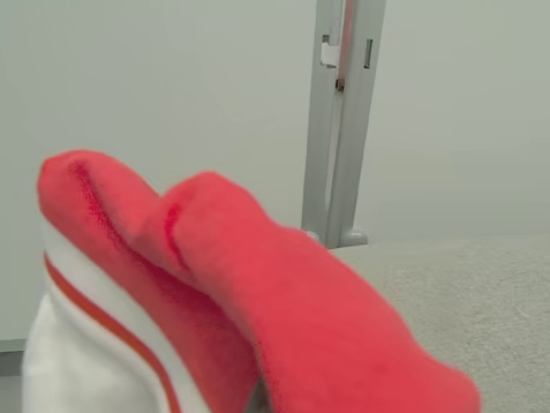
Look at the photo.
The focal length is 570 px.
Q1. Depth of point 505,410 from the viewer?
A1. Approximately 0.314 meters.

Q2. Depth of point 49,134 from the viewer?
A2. Approximately 0.702 meters.

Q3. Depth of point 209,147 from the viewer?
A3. Approximately 0.741 meters.

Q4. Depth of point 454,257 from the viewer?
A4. Approximately 0.495 meters.

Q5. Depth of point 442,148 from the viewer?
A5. Approximately 0.796 meters.

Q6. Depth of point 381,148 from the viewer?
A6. Approximately 0.783 meters.

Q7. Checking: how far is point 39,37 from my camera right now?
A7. Approximately 0.662 meters.

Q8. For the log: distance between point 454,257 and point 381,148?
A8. Approximately 0.315 meters.

